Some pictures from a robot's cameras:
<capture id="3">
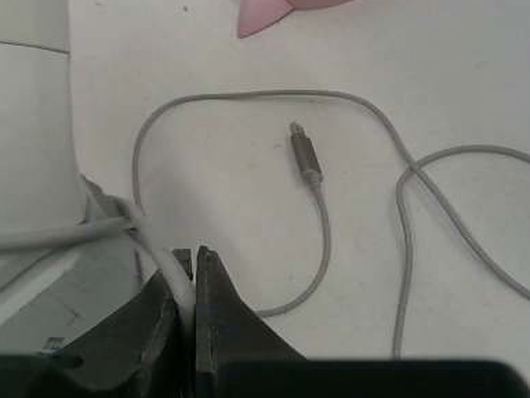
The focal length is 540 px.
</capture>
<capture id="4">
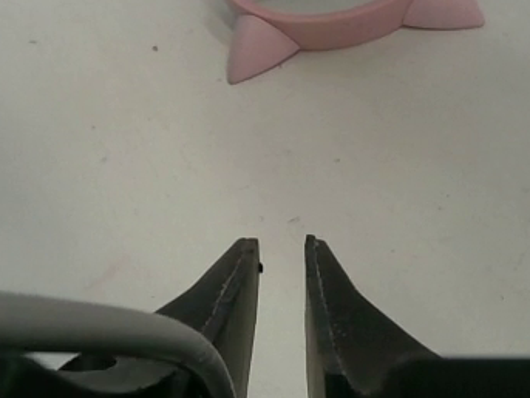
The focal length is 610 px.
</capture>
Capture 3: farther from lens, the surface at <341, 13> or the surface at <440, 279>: surface at <341, 13>
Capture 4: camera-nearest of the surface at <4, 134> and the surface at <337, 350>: surface at <337, 350>
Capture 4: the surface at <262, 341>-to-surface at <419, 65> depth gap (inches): 3
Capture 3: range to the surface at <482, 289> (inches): 12
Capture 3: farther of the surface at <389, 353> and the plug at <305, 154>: plug at <305, 154>
